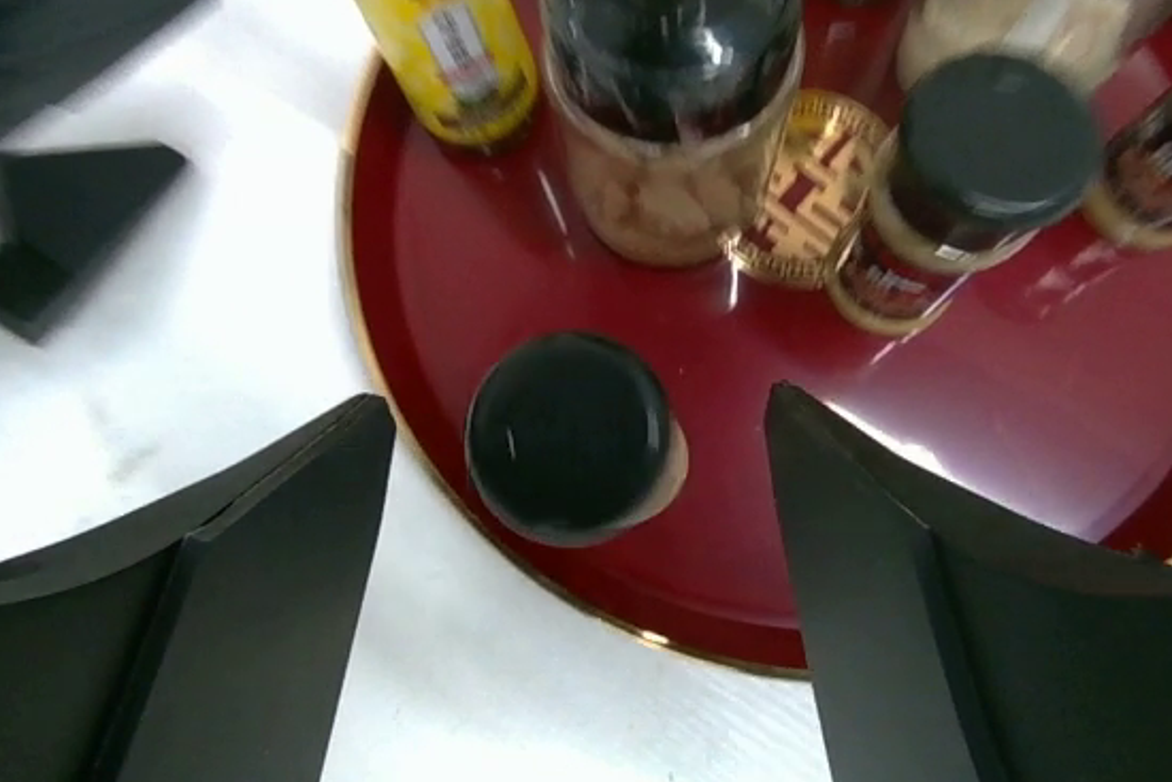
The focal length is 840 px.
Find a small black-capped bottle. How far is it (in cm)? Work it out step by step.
Location: (565, 433)
Edge pixels: (519, 346), (620, 533)
Apparent size = sqrt((620 - 519)^2 + (533 - 346)^2) = 213 px
Real size ≈ 3.8 cm
Distance from the camera = focal length * real size / apparent size = 840 * 3.8 / 213 = 15.0 cm
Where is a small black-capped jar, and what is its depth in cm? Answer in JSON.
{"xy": [964, 167], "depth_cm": 16.7}
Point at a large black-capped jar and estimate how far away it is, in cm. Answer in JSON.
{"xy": [670, 60], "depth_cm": 17.3}
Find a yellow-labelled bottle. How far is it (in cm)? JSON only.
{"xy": [442, 7], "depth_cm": 21.7}
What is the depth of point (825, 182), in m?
0.28
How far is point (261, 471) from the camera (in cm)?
10.4
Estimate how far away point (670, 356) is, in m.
0.27
